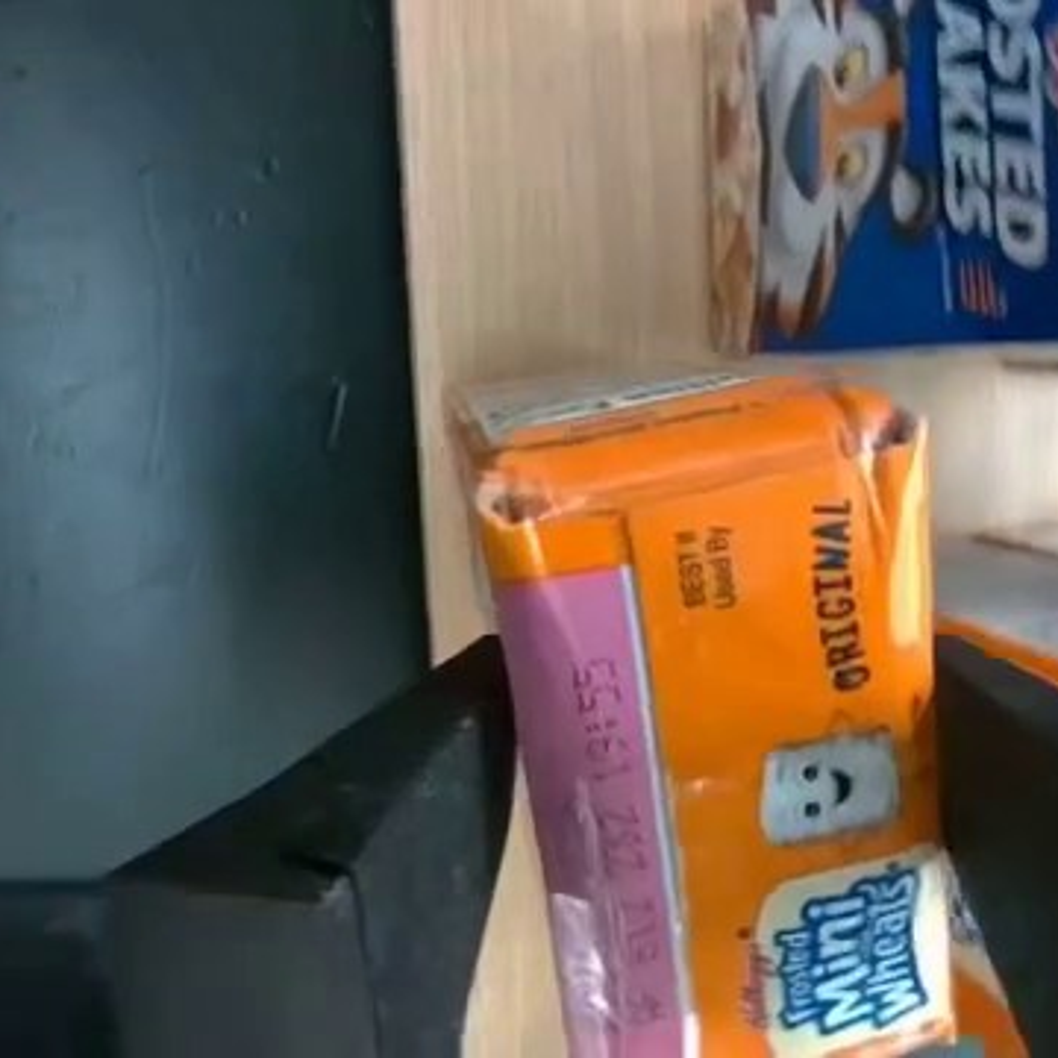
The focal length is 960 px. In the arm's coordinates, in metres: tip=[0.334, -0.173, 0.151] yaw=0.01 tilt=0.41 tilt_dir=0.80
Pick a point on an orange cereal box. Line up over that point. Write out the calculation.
Orange cereal box: pixel (727, 706)
Spot straight below the gripper: (743, 686)
Error right in the picture ≈ -0.009 m
Error up in the picture ≈ 0.003 m
Picture right, in the arm's axes = (cos(yaw), sin(yaw)) = (cos(0.01), sin(0.01)) = (1.000, 0.010)
Picture up, in the arm's axes = (-sin(yaw), cos(yaw)) = (-0.010, 1.000)
Move = error right × picture right + error up × picture up = -0.009 × (1.000, 0.010) + 0.003 × (-0.010, 1.000) = (-0.009, 0.003) m
New position = tip + move = (0.334, -0.173) + (-0.009, 0.003) = (0.325, -0.170) m
Distance to move = √((-0.009)² + 0.003²) = 0.009 m
Lined up already (within 0.02 m)? 0.009 < 0.02, so yes
